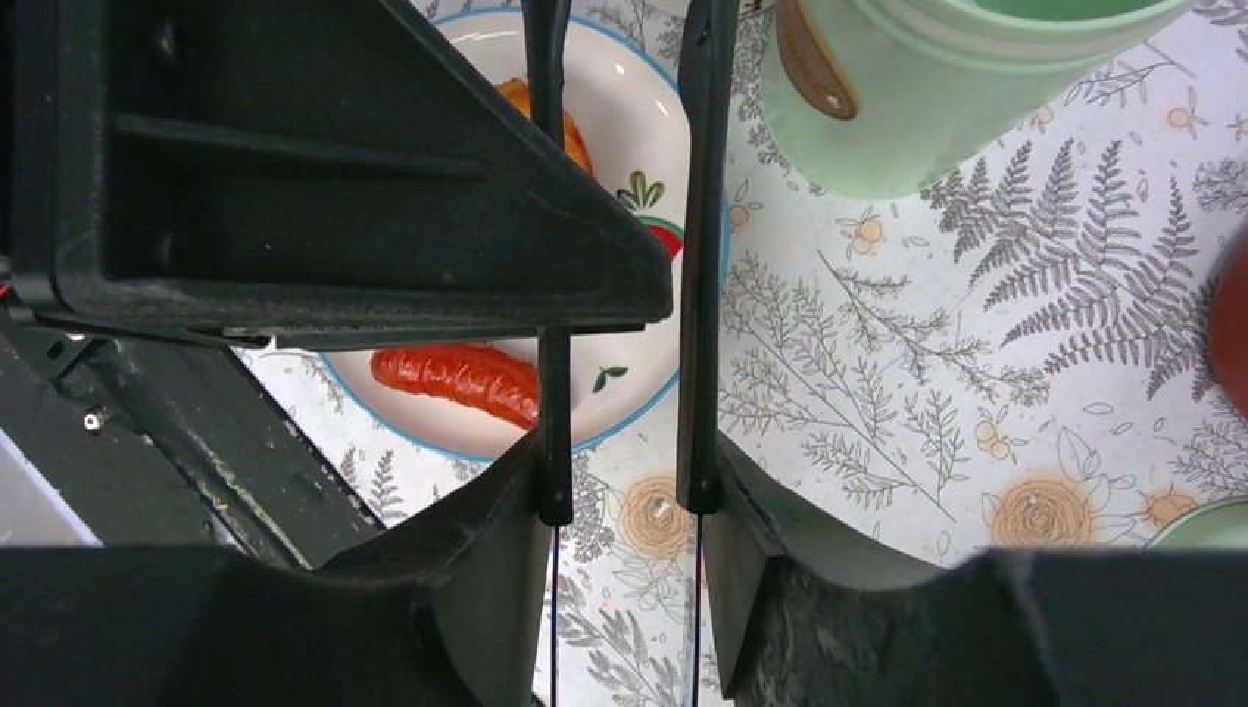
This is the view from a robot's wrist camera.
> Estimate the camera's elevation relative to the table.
It's 30.2 cm up.
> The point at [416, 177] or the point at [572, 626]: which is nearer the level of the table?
It's the point at [572, 626].
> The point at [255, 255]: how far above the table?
Its height is 21.7 cm.
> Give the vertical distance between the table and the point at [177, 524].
It's 0.0 cm up.
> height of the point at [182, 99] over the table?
It's 21.9 cm up.
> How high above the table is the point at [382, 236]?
It's 21.1 cm up.
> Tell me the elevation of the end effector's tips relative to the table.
The tips are 15.4 cm up.
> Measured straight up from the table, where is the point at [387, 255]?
It's 21.1 cm up.
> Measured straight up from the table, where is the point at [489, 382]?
Its height is 3.3 cm.
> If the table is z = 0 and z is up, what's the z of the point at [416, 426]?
Its height is 1.9 cm.
